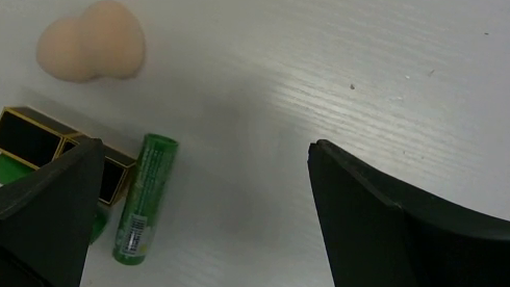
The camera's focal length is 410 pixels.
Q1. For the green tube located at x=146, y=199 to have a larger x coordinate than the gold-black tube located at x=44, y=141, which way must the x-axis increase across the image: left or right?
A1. right

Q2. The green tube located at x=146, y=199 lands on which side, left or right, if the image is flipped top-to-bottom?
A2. left

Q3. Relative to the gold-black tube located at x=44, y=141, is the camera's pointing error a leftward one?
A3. no

